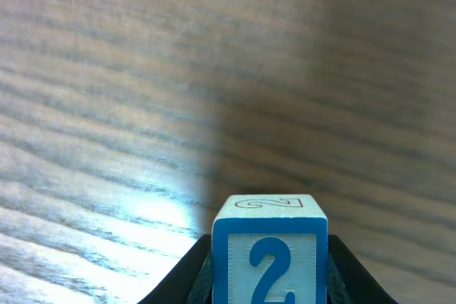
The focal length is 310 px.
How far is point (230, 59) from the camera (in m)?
0.114
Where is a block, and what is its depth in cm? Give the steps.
Position in the image: (269, 233)
Opposite edges: (212, 254), (327, 254)
Span in pixels = 327 - 212 = 115 px
True span ≈ 3.0 cm
Depth = focal length · true span / span in pixels = 310 · 3.0 / 115 = 8.1 cm
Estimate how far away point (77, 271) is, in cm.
11.6
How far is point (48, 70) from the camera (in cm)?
11.3
